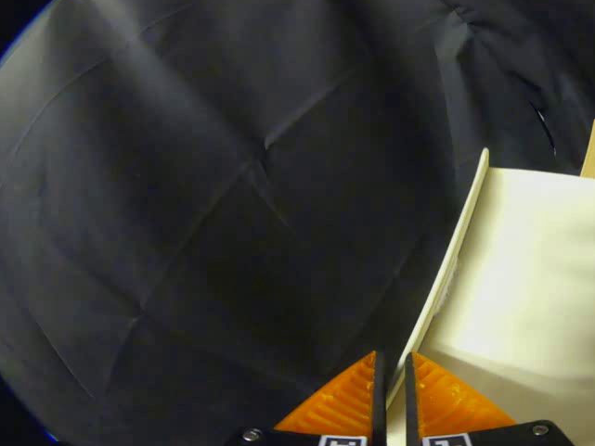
The distance between the lens and the spot at pixel (419, 248) is 67.7 centimeters.
The extra depth of the spot at pixel (580, 81) over the spot at pixel (516, 399) is 32.9 centimeters.
The camera sees the spot at pixel (190, 91) at a depth of 48.9 centimeters.
As the crow flies, the spot at pixel (224, 238) to the spot at pixel (366, 299) is 33.4 centimeters.
The range from the camera to the spot at pixel (224, 238) is 52.9 centimeters.
